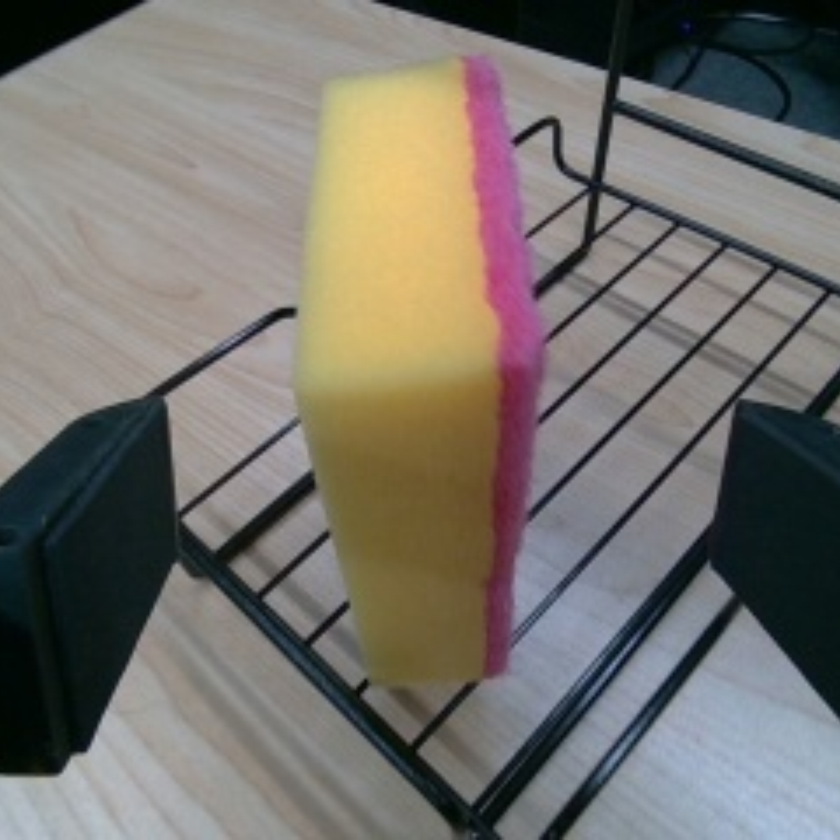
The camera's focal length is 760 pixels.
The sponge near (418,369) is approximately 1.1 inches in width.
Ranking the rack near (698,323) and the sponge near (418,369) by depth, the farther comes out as the rack.
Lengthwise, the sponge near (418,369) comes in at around 4.6 inches.
